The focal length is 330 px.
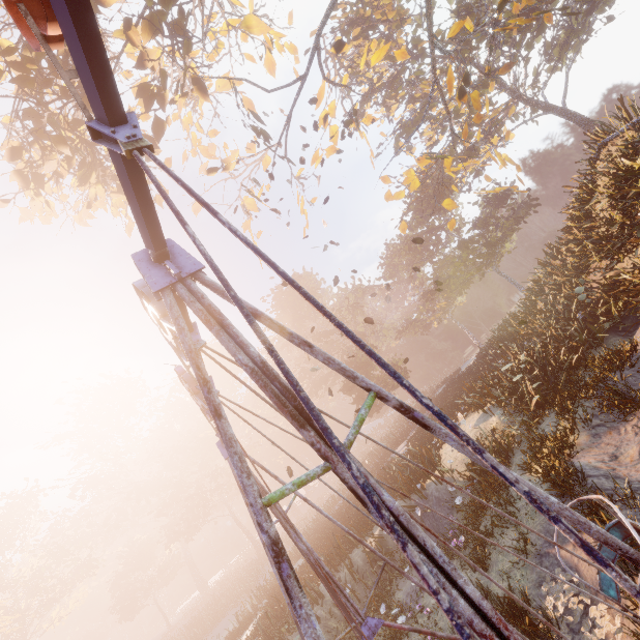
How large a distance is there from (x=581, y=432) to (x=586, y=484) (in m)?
2.44

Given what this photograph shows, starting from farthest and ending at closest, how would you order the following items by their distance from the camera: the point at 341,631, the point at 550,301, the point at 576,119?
1. the point at 576,119
2. the point at 550,301
3. the point at 341,631

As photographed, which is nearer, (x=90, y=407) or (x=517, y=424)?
(x=517, y=424)

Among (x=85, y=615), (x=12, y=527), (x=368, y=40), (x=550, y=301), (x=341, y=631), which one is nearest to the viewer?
(x=341, y=631)

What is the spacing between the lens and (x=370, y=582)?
1163 centimetres

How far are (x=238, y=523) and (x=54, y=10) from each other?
5882 centimetres

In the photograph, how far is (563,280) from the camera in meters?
14.5

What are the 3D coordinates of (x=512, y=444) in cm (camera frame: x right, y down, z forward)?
(659, 428, 1137)

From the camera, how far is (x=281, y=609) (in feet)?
49.7

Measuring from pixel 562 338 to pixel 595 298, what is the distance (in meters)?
1.77

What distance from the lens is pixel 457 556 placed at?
9.43m

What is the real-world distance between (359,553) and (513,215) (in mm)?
37011

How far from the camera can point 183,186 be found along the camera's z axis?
5.09ft

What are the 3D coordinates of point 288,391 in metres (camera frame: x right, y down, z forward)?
(-0.21, 0.47, 2.17)

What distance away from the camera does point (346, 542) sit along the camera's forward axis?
49.6 feet

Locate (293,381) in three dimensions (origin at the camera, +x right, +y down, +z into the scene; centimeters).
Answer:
(-8, 19, 104)

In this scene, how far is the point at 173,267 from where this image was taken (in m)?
2.49

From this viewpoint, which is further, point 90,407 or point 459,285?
point 90,407

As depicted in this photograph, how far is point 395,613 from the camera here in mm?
8813

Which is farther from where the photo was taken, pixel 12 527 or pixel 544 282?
pixel 12 527

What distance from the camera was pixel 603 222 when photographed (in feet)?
38.6

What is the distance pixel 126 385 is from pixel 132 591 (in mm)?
30925

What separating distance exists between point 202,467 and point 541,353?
48.9m
